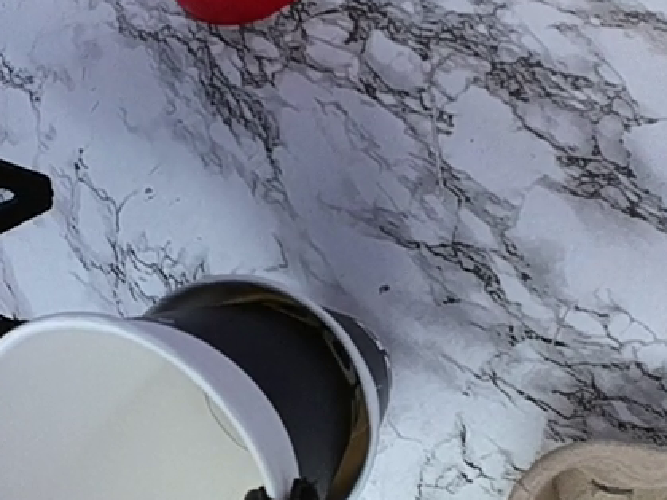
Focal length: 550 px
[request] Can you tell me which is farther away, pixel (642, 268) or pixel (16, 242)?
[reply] pixel (16, 242)
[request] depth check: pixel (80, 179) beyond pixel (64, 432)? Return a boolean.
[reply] true
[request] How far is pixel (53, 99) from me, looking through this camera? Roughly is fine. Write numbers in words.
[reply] three hundred thirty-one millimetres
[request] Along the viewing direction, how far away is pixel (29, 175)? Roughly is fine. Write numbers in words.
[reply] one hundred ninety-two millimetres
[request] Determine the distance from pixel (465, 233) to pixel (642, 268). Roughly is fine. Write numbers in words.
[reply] eighty-seven millimetres
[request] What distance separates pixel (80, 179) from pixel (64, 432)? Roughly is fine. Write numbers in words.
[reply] two hundred thirty-one millimetres
